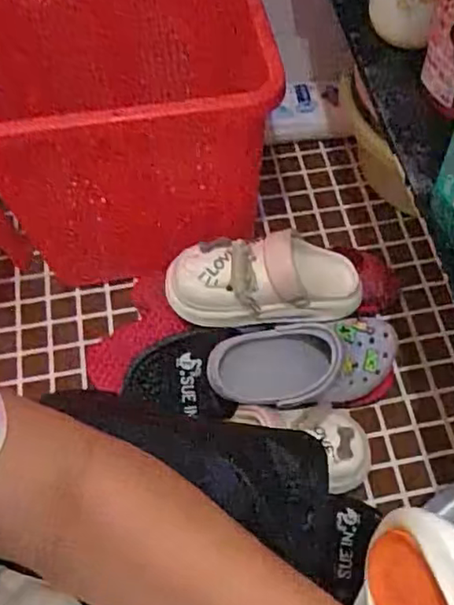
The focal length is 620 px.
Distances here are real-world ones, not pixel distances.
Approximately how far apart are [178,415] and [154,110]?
0.343 m

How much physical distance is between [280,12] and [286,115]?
6.01 inches

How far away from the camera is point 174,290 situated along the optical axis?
77.2 centimetres

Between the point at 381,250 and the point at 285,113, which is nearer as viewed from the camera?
the point at 381,250

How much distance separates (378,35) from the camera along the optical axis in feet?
2.253

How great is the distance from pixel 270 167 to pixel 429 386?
459 millimetres

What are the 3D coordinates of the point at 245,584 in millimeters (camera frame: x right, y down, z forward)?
(10, 150, 321)

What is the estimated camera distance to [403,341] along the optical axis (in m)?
0.886

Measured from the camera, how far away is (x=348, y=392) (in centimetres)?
76.0

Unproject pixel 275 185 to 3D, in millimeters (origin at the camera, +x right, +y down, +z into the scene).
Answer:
(85, -197, 1067)

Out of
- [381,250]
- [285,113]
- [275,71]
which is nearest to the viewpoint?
[275,71]

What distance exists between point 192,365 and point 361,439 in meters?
0.227

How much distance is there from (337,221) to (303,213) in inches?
2.50

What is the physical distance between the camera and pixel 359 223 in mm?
1025

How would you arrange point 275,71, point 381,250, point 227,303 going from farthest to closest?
point 381,250
point 227,303
point 275,71

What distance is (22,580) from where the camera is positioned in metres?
0.364

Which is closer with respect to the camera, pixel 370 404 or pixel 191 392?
pixel 191 392

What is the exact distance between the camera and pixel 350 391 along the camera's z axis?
758 millimetres

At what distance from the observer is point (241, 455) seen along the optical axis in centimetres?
73.9

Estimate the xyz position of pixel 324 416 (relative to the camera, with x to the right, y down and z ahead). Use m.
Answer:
(0.121, 0.141, 0.753)

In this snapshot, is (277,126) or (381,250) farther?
(277,126)

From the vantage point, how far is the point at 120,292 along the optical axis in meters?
0.952

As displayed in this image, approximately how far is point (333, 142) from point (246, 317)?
44.4 cm
